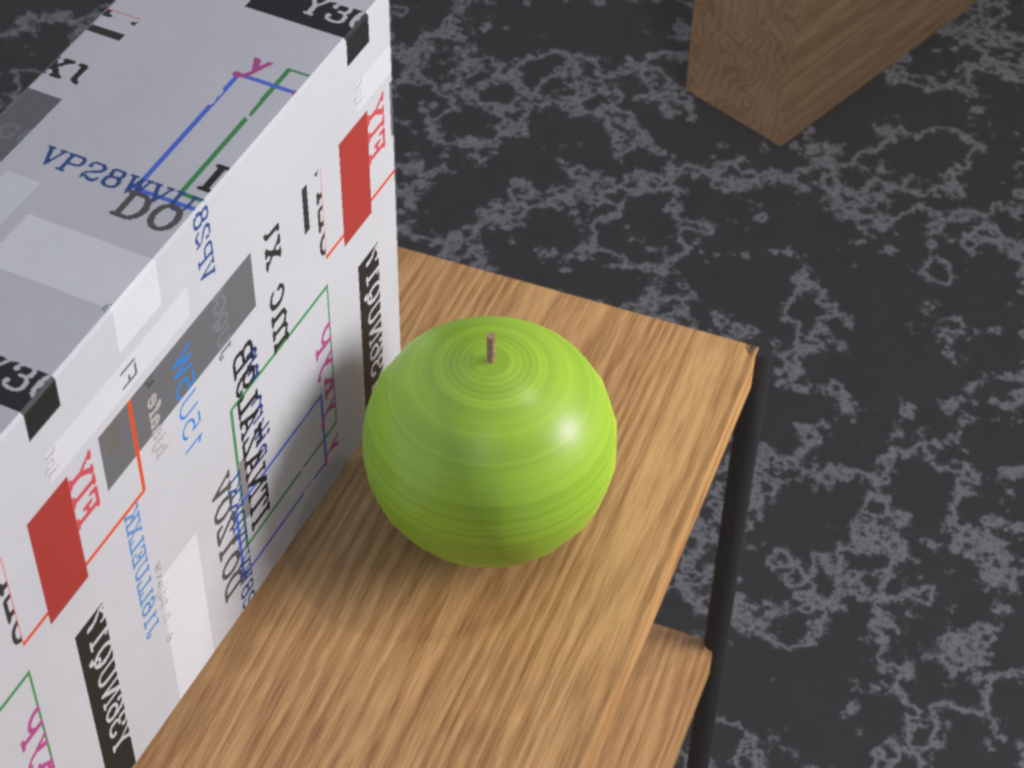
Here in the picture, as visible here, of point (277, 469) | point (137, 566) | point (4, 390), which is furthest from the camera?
point (277, 469)

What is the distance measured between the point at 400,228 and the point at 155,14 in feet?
5.695

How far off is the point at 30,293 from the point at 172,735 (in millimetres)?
160

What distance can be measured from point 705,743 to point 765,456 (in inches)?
48.32

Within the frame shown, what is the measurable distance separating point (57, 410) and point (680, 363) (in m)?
0.269

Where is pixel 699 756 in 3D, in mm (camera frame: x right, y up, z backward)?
(78, -154, -873)

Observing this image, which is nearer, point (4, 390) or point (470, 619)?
point (4, 390)

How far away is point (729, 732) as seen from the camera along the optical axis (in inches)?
73.23

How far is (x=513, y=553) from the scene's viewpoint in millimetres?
606

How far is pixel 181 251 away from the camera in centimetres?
50.8

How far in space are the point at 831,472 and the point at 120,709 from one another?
61.39 inches

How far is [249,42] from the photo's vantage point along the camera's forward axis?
0.553m

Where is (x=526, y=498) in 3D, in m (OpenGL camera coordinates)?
(0.004, -0.032, -0.591)

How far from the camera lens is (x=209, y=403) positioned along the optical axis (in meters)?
0.552

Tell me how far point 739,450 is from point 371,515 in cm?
14.9

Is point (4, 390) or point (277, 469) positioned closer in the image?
point (4, 390)

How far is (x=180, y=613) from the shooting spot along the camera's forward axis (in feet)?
1.903

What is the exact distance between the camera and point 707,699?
0.843 metres

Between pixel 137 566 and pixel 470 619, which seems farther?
pixel 470 619

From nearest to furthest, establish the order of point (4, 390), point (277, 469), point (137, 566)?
point (4, 390), point (137, 566), point (277, 469)

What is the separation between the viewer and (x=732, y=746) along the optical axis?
6.070 ft

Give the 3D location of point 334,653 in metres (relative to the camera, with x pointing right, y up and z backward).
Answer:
(-0.052, -0.078, -0.613)

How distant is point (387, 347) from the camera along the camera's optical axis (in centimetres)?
66.1
